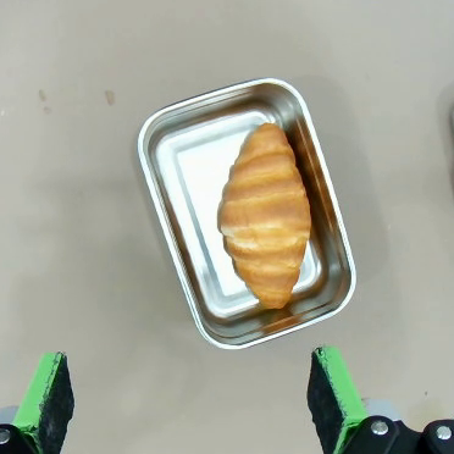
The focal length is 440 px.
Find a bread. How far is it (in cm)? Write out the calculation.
Location: (264, 211)
Endpoints: (242, 144), (289, 298)
Size in the image = sqrt((289 - 242)^2 + (298 - 144)^2) = 161 px
Actual size ≈ 12.8 cm
Distance = focal length * actual size / size in the image = 440 * 12.8 / 161 = 35.0 cm
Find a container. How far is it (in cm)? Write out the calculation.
Location: (190, 140)
Endpoints: (210, 93), (287, 332)
Size in the image = sqrt((287 - 210)^2 + (332 - 93)^2) = 251 px
Actual size ≈ 19.1 cm
Distance = focal length * actual size / size in the image = 440 * 19.1 / 251 = 33.5 cm
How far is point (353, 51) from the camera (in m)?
0.351
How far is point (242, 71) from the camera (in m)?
0.352
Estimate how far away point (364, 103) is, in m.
0.356
